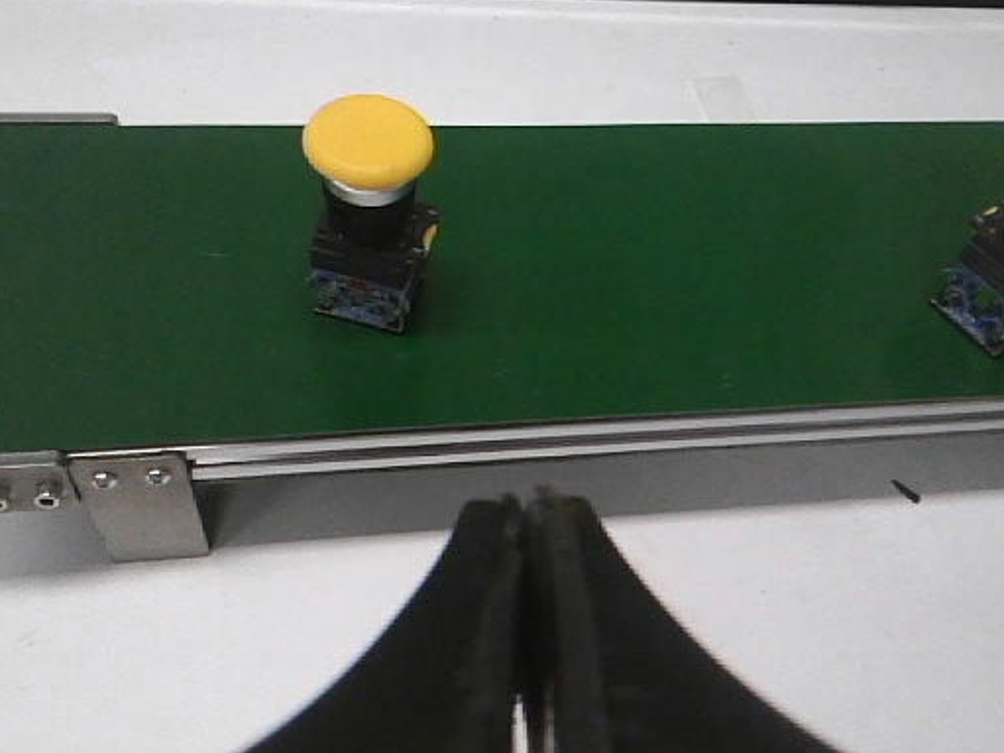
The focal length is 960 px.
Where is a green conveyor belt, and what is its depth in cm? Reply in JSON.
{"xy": [101, 291], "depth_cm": 33.1}
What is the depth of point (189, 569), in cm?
34.4
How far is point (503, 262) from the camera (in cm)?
36.1
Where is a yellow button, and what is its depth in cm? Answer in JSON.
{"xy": [368, 140], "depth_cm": 28.3}
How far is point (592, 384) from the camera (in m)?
0.330
